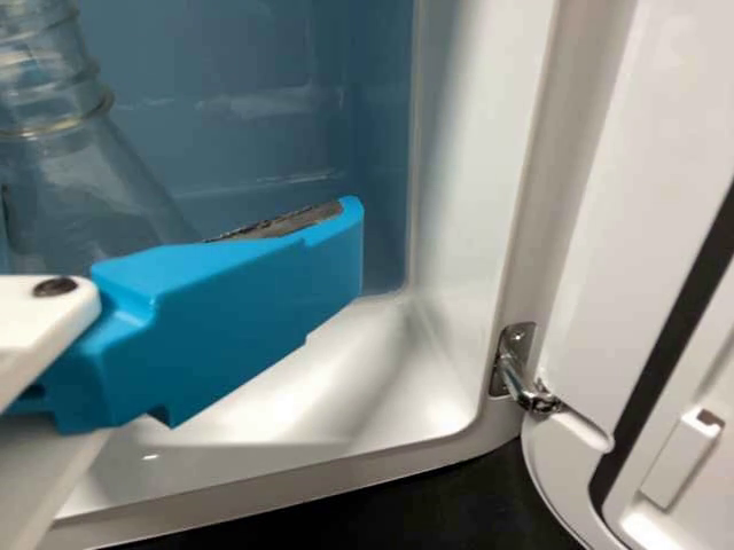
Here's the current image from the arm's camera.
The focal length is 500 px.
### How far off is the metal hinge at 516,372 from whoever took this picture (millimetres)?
165 mm

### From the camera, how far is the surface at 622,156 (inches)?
4.4 in

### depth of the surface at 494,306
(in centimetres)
15.8 cm

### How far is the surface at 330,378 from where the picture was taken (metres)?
0.214 m

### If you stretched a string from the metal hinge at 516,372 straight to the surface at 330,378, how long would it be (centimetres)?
8.2 cm

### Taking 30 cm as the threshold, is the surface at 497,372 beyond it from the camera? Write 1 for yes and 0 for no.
0

